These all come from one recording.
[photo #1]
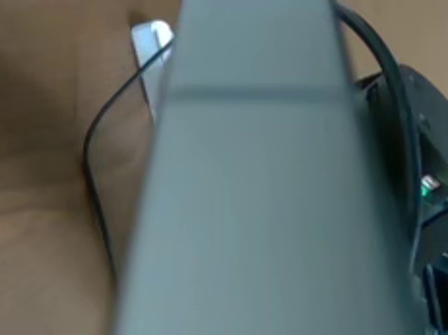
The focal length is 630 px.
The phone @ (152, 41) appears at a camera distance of 65 centimetres.
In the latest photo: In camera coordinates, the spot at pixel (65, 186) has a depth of 48 centimetres.
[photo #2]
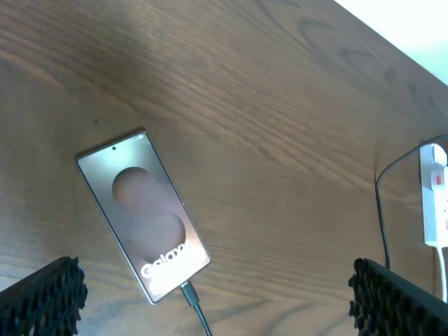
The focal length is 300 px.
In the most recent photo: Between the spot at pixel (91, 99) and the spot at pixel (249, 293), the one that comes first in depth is the spot at pixel (91, 99).
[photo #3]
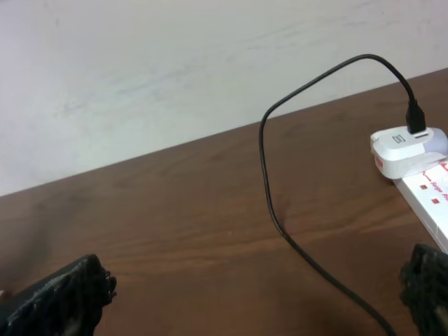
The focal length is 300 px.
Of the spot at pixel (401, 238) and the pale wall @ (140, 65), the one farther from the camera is the pale wall @ (140, 65).
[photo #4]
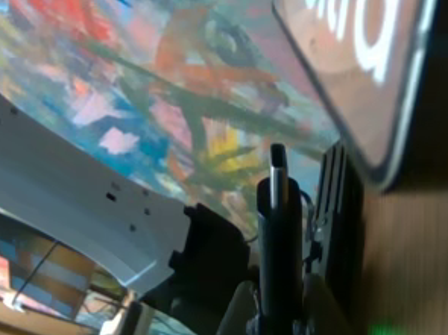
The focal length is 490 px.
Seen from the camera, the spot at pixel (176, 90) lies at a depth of 114 centimetres.
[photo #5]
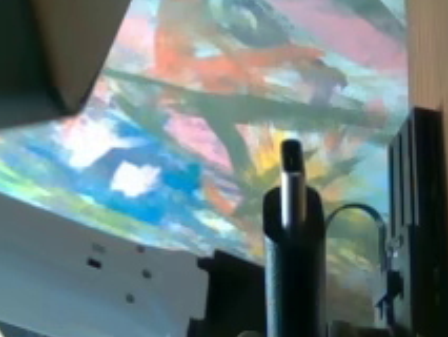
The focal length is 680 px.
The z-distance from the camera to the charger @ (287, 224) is 9 centimetres.
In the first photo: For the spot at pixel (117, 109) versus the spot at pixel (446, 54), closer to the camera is the spot at pixel (117, 109).
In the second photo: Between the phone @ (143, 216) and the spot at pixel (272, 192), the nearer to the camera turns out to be the phone @ (143, 216).
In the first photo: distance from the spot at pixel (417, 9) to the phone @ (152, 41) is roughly 51 centimetres
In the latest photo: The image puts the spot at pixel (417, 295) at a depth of 44 centimetres.
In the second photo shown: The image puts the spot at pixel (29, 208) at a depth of 27 centimetres.
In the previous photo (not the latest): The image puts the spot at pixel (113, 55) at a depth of 110 centimetres.
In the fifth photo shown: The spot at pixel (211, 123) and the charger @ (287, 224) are 114 centimetres apart.
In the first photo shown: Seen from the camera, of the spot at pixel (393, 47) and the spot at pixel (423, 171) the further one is the spot at pixel (393, 47).
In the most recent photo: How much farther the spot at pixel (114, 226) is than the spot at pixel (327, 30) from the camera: 63 centimetres.
